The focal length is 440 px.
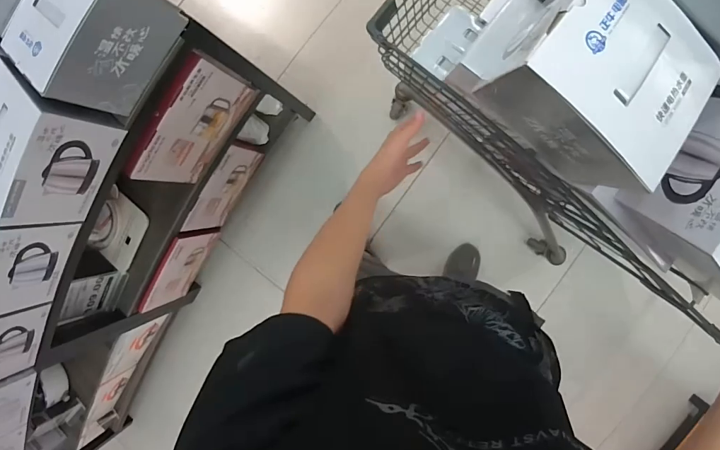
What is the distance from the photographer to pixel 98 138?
59.4cm

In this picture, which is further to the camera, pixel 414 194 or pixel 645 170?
pixel 414 194

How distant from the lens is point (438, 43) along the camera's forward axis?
2.461 ft

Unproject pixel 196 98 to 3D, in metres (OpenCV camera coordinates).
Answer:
(-0.332, -0.250, 0.807)

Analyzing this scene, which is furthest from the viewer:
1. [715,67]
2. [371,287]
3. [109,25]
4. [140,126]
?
[109,25]

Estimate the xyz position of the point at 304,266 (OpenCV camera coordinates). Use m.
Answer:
(-0.059, 0.043, 0.456)

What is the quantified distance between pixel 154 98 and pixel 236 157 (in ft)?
1.72

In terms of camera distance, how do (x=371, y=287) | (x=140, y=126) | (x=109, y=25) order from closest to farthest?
(x=371, y=287) → (x=140, y=126) → (x=109, y=25)

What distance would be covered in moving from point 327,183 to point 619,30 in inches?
47.61

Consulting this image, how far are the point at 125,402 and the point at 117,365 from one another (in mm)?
493

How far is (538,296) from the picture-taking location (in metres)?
1.40

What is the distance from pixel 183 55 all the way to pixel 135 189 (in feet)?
1.70

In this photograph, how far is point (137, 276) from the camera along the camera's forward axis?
1102mm

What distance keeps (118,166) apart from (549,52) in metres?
0.71

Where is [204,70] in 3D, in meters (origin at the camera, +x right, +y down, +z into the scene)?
(-0.305, -0.293, 0.769)

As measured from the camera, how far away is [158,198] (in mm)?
1071

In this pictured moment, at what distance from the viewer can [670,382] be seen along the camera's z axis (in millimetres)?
1387

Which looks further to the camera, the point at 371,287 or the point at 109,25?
the point at 109,25

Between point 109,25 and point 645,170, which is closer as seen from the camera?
point 645,170

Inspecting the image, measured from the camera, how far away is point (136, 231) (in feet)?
3.50

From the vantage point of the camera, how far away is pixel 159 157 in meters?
0.82

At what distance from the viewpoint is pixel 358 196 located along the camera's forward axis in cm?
57.0

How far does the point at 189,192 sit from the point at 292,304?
76.8cm
